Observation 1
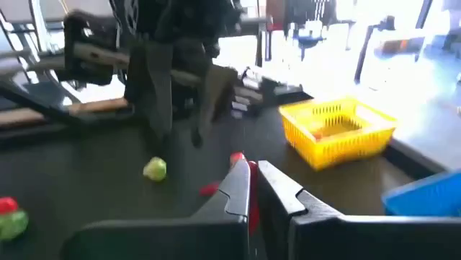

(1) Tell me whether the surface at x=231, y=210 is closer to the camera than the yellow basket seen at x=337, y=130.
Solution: yes
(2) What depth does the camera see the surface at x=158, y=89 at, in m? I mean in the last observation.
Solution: The camera is 0.176 m from the surface at x=158, y=89.
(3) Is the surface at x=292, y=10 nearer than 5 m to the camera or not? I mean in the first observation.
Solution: yes
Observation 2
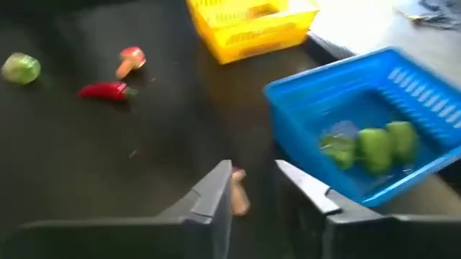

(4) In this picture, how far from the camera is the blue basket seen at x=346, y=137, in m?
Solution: 0.208 m.
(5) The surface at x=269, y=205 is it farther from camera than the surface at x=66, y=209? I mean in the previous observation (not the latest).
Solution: no
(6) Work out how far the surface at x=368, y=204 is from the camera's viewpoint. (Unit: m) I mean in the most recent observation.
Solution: About 0.135 m.
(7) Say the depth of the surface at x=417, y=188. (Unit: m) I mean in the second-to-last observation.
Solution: The surface at x=417, y=188 sits about 0.234 m away.
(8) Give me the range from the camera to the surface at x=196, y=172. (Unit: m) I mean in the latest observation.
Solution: Roughly 0.204 m.
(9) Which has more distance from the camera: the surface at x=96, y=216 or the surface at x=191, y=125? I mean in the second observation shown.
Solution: The surface at x=191, y=125.
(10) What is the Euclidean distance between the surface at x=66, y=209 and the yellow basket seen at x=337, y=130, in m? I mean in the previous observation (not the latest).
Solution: My estimate is 0.438 m.
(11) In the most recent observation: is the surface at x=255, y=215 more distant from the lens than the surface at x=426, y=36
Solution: no
